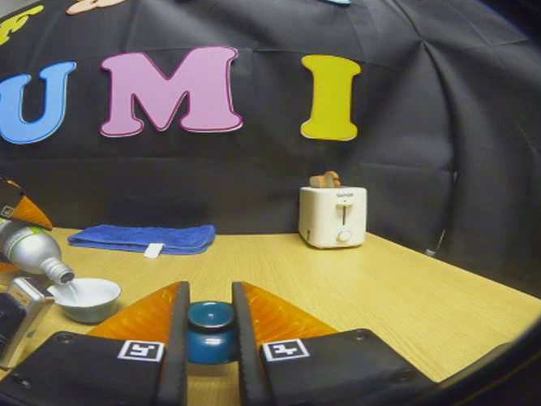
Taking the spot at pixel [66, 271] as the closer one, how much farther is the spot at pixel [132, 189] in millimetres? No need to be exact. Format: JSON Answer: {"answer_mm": 399}
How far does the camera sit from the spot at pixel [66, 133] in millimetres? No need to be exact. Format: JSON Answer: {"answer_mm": 474}
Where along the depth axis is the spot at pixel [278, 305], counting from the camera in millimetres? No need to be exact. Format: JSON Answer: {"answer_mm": 115}
